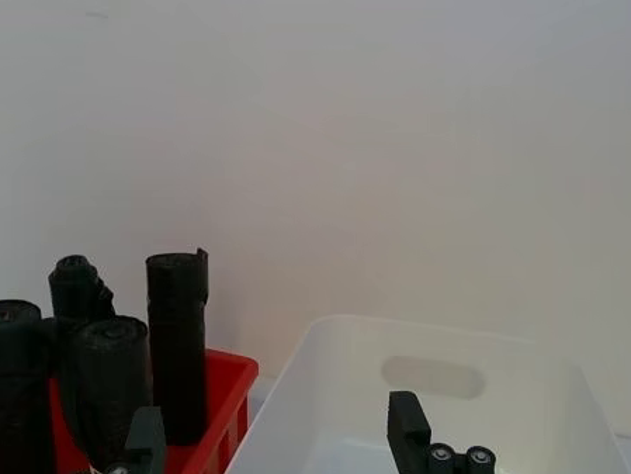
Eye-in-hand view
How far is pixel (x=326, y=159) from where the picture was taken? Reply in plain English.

Close to 49.2 cm.

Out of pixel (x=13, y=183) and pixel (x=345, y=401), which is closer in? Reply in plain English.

Pixel (x=345, y=401), it seems.

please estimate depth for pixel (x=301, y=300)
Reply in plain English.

Around 53.9 cm.

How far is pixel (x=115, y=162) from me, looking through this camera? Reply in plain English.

About 53.3 cm from the camera.

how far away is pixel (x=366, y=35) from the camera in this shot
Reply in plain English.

Maybe 45.2 cm.

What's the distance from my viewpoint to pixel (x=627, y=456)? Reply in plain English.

The camera is 49.5 cm from pixel (x=627, y=456).

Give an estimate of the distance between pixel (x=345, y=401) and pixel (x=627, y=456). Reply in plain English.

That's roughly 24.6 cm.

